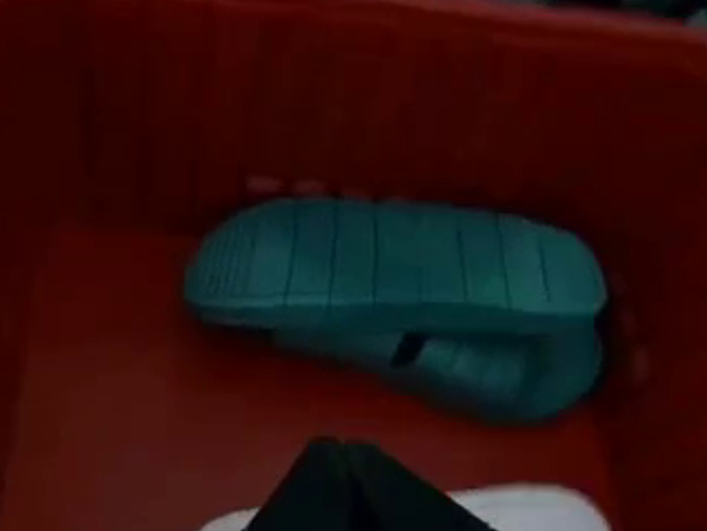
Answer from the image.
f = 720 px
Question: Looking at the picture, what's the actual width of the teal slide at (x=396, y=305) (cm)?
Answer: 11.2 cm

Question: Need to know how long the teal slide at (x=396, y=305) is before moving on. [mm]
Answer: 251 mm

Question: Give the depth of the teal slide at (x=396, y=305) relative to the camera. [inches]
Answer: 16.5 in

